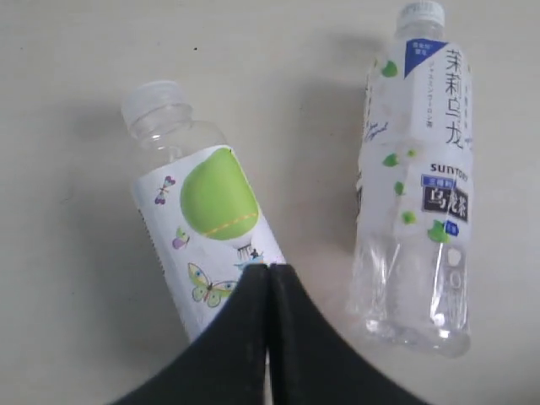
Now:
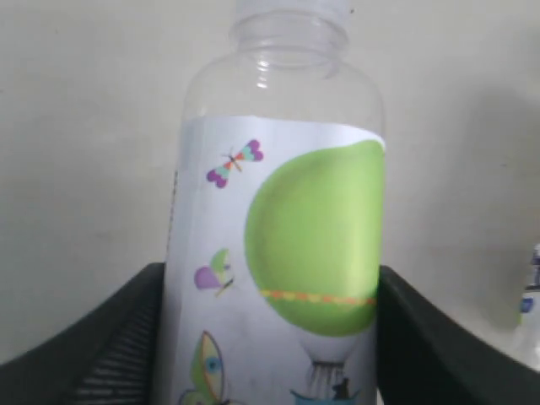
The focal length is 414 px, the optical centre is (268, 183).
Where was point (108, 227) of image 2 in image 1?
[40, 253]
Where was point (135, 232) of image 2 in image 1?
[62, 252]
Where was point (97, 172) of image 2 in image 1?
[21, 213]
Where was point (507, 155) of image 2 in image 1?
[332, 128]
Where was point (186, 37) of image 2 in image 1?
[72, 92]
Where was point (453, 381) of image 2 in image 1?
on the gripper
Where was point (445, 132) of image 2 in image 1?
[284, 122]
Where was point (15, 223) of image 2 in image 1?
out of view
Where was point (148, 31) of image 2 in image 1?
[40, 94]
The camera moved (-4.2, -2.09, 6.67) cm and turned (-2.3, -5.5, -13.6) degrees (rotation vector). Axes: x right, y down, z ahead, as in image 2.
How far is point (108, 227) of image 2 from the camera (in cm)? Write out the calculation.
Match in image 1: (40, 253)
Lens distortion: small
With the camera's turn undone = (40, 253) rotated by (2.3, 5.5, 13.6) degrees = (82, 185)
Shift in y = 185 - 227 = -42 px
Pixels from centre = 185 - 183 = 2 px
Depth = (focal length * move down - pixels from centre * move ahead) / shift = (414 * (-2.09) - 2 * 6.67) / (-42) = (-865.26 - 13.34) / (-42) = -878.6 / (-42) = 20.9 cm
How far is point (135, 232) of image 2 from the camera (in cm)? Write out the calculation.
Match in image 1: (62, 252)
Lens distortion: small
With the camera's turn undone = (62, 252) rotated by (2.3, 5.5, 13.6) degrees = (102, 189)
Shift in y = 189 - 232 = -43 px
Pixels from centre = 189 - 183 = 6 px
Depth = (focal length * move down - pixels from centre * move ahead) / shift = (414 * (-2.09) - 6 * 6.67) / (-43) = (-865.26 - 40.02) / (-43) = -905.28 / (-43) = 21.1 cm
